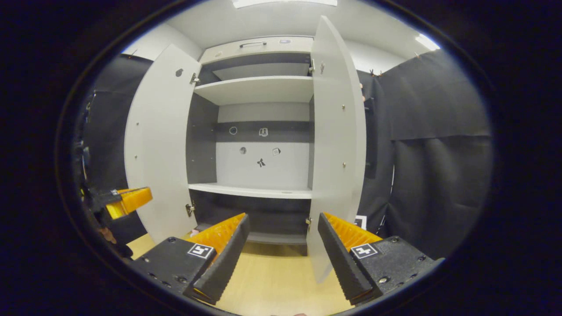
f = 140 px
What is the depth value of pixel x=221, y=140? Roughly 0.698m
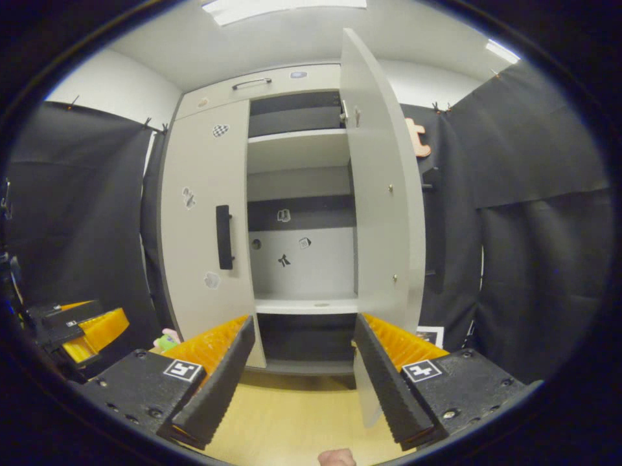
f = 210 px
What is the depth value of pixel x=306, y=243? Roughly 0.685m
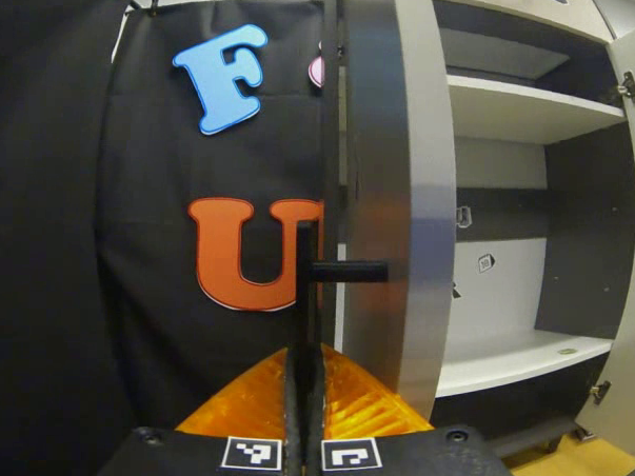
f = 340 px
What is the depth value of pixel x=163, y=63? Roughly 0.702m
